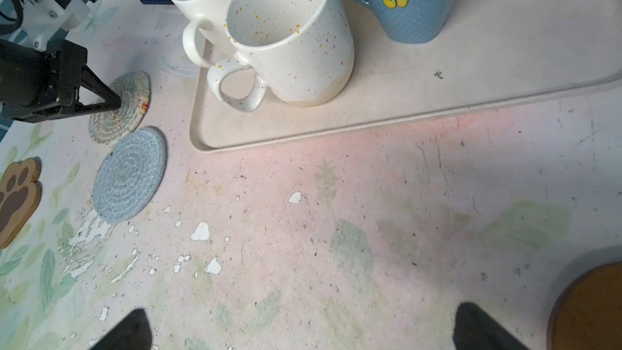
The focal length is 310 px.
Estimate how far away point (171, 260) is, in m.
0.297
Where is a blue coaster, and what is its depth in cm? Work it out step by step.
Position in the image: (133, 165)
Edge pixels: (98, 214), (163, 137)
Apparent span = sqrt((163 - 98)**2 + (214 - 137)**2) = 101 px
Real span ~ 11.2 cm
Depth = focal length * real span / apparent span = 310 * 11.2 / 101 = 34.4 cm
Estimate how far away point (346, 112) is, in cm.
28.1
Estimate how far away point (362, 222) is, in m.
0.241
